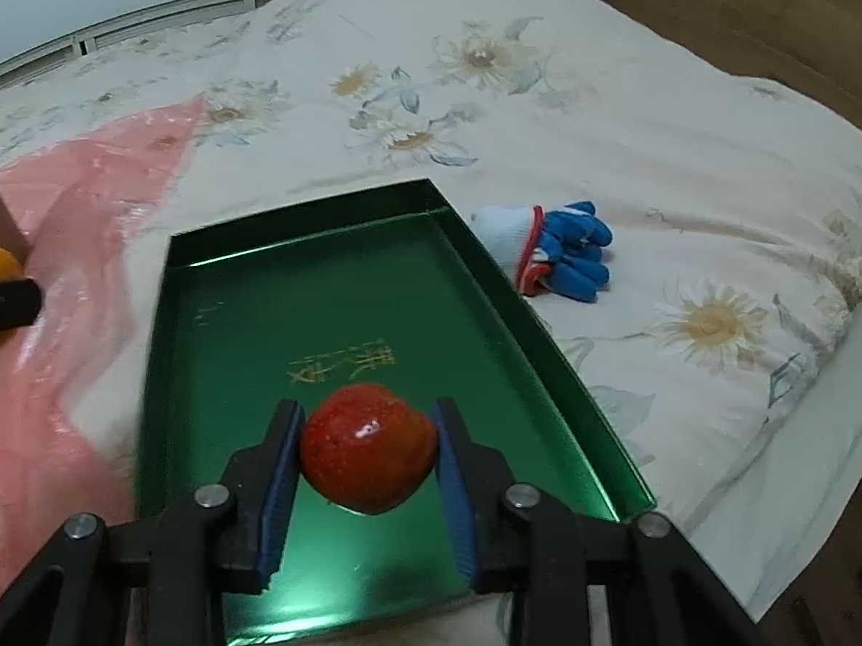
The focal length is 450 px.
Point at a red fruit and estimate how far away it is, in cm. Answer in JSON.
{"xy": [368, 448], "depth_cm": 9.6}
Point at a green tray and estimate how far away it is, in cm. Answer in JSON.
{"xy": [303, 301], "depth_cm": 31.2}
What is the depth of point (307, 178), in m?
0.435
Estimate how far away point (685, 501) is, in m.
0.173
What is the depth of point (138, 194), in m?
0.415
